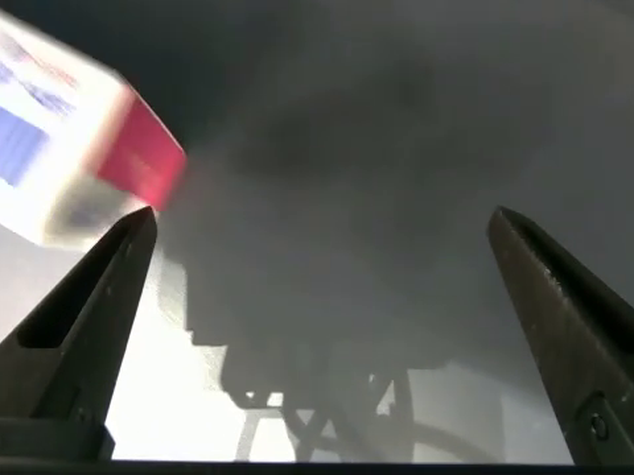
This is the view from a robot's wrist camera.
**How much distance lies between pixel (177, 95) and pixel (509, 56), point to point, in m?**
0.128 metres.

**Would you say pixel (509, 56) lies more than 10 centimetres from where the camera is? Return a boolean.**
True

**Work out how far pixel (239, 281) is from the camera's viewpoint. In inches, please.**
6.1 inches.

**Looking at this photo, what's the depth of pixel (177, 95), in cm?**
15.6 centimetres.

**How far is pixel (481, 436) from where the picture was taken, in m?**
0.163 metres.

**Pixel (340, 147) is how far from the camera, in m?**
0.161 metres.

